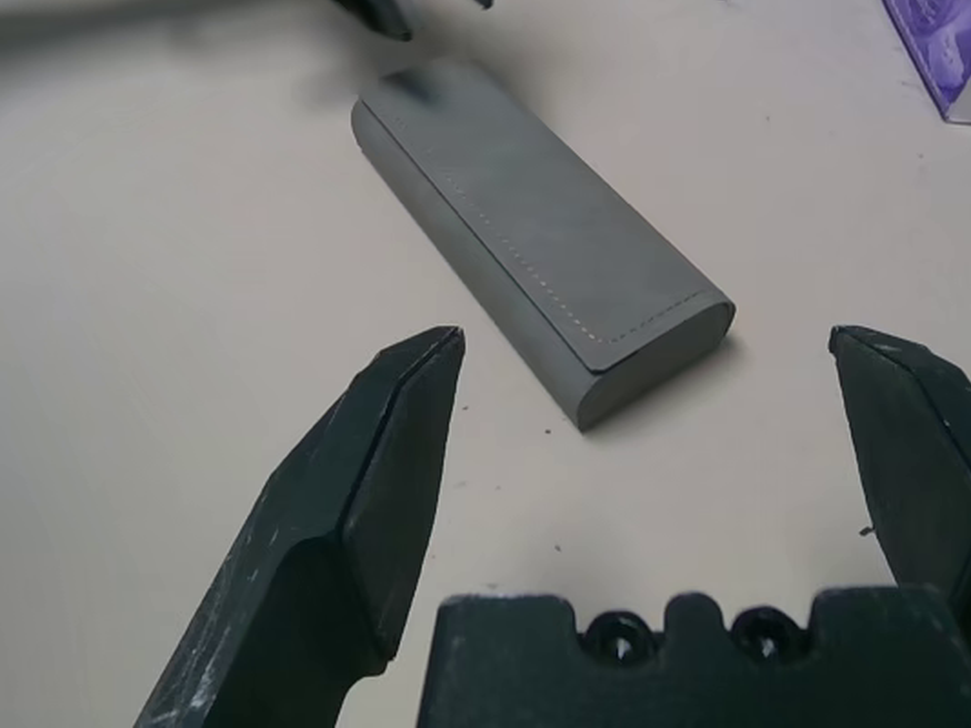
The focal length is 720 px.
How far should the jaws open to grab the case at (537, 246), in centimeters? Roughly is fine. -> 6 cm
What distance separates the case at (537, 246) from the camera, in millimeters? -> 215 mm
